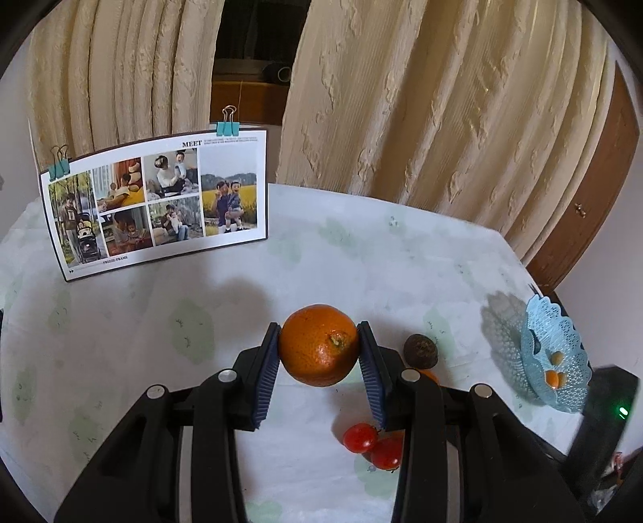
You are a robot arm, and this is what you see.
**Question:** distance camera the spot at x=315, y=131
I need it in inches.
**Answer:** 21.4

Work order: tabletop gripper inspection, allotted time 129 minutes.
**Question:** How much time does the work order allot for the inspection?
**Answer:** 129 minutes

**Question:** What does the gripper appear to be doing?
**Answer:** It seems to be picking up or holding a piece of fruit.

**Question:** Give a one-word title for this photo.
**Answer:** Gripping

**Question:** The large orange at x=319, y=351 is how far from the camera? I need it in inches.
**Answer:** 3.7

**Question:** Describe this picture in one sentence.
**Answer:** Black gripper jaws are around an orange above a table with a pale cover, with red tomatoes, a dark round fruit, a blue lacy bowl and a clipped sheet of photos nearby.

